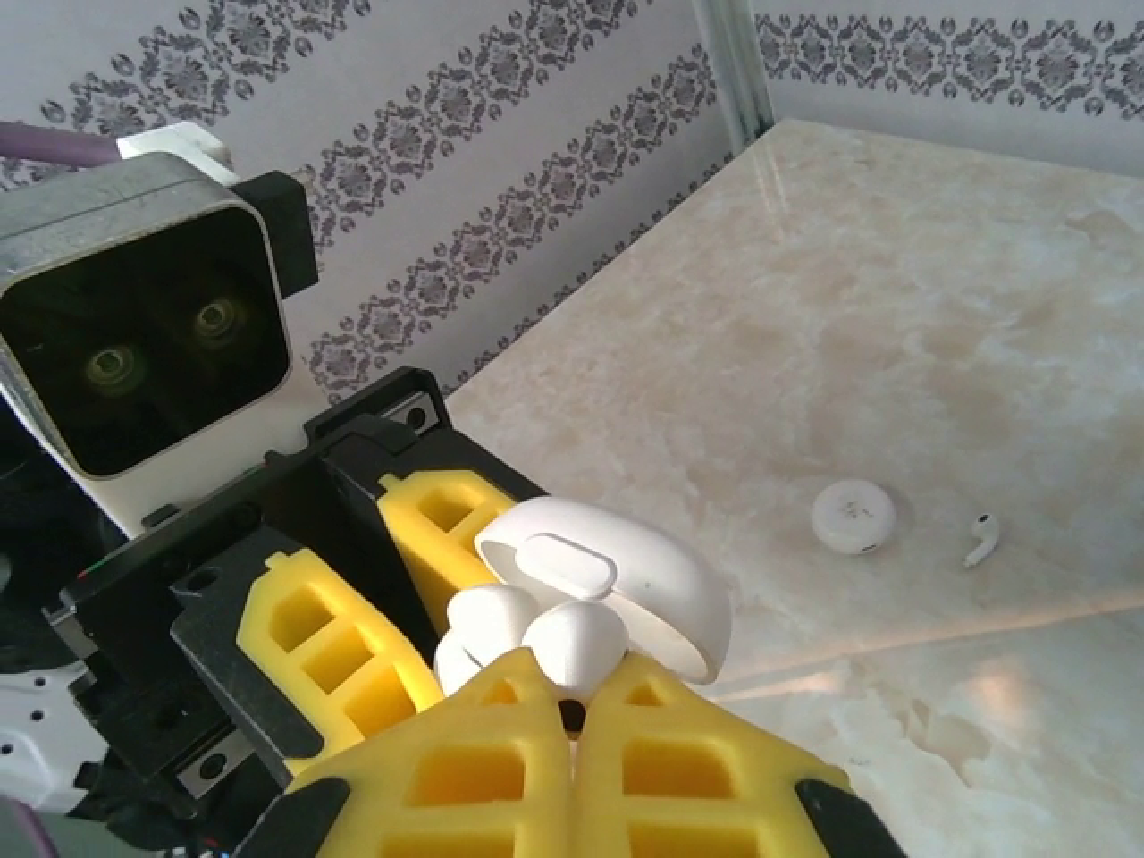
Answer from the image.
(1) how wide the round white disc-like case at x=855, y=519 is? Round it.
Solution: 5 centimetres
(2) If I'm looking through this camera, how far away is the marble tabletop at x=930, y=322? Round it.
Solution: 52 centimetres
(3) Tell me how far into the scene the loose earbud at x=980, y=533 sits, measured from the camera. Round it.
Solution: 40 centimetres
